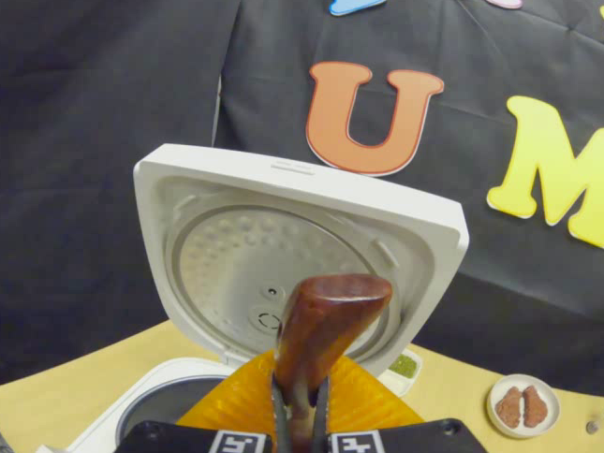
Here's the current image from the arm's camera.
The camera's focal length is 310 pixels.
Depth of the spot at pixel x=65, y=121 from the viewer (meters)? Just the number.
0.513
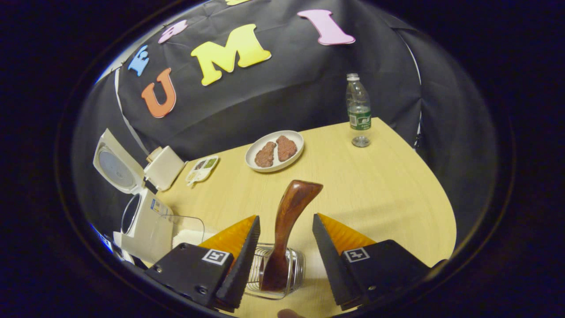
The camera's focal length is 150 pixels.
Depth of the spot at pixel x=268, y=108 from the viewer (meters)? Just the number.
0.582
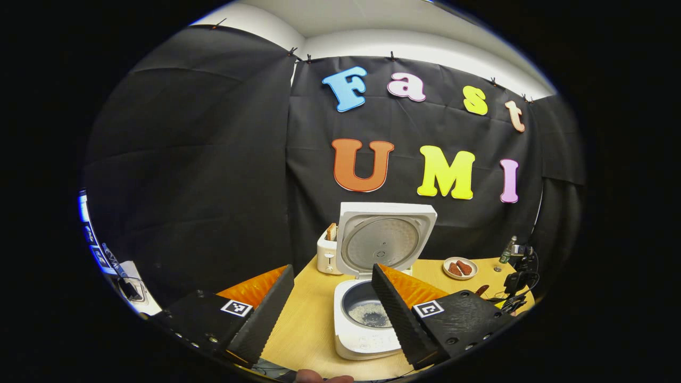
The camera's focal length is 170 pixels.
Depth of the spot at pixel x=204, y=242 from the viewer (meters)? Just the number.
0.496
